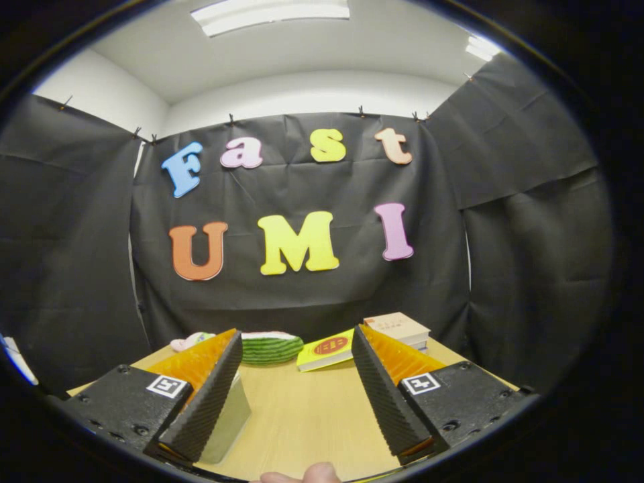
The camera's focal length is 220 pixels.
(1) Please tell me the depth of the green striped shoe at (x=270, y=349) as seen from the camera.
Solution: 63.9 centimetres
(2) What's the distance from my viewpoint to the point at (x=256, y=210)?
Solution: 106.9 centimetres
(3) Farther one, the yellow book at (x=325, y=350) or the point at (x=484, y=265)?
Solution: The point at (x=484, y=265)
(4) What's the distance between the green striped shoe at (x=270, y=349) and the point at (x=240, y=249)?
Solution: 56.9 centimetres
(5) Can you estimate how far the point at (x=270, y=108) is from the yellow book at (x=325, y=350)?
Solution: 170.8 centimetres
